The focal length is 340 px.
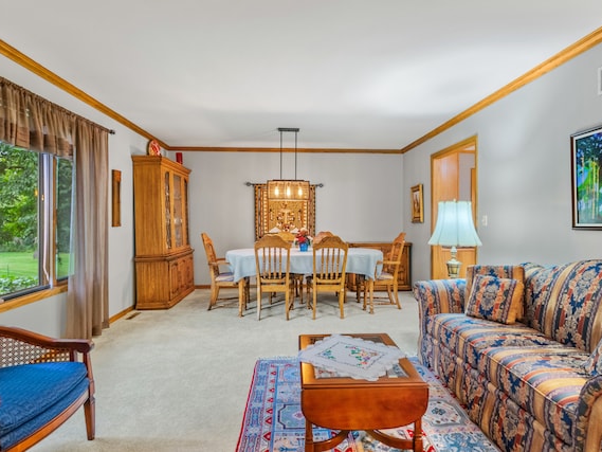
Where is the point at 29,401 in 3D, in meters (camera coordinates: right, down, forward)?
(-1.17, 0.76, 1.50)

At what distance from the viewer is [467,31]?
237cm

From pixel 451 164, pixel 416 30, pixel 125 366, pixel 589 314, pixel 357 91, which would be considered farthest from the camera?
pixel 451 164

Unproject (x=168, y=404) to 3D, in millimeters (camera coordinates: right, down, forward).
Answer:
(-870, 1179, 2273)

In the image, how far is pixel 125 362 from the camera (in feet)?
9.78

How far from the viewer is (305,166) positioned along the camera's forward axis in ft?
21.1

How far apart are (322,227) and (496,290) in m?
4.17

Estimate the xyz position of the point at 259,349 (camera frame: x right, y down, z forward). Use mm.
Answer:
(-387, 1167, 3241)

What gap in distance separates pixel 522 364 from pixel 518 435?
33 centimetres

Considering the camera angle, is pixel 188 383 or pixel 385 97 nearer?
pixel 188 383

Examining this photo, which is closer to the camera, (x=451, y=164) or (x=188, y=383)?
(x=188, y=383)

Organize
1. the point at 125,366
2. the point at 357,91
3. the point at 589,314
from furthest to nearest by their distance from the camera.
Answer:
the point at 357,91, the point at 125,366, the point at 589,314

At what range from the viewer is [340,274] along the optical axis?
14.6 feet

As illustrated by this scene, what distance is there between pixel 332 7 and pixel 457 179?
12.9ft

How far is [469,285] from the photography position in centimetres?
272

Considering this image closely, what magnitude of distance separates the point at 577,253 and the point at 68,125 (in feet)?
14.8

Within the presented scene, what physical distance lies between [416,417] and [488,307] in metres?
1.25

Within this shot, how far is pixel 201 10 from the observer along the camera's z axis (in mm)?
2144

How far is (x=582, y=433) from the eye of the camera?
1229mm

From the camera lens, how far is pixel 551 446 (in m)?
1.46

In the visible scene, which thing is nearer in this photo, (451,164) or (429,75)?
(429,75)

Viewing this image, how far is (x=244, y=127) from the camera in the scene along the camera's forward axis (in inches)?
192

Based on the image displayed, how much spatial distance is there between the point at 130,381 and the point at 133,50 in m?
2.52
